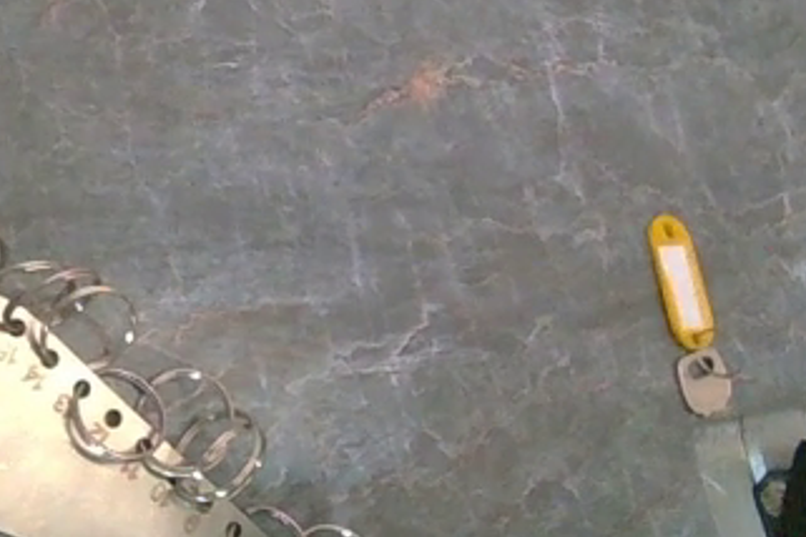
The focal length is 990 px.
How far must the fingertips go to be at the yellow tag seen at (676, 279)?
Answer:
29.3 centimeters.
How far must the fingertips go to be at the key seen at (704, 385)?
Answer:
29.4 centimeters.
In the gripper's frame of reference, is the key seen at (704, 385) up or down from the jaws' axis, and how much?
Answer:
Down by 15.8 centimeters.
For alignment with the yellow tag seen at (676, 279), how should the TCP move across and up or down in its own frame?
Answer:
Right by 13.7 centimeters and down by 12.9 centimeters.
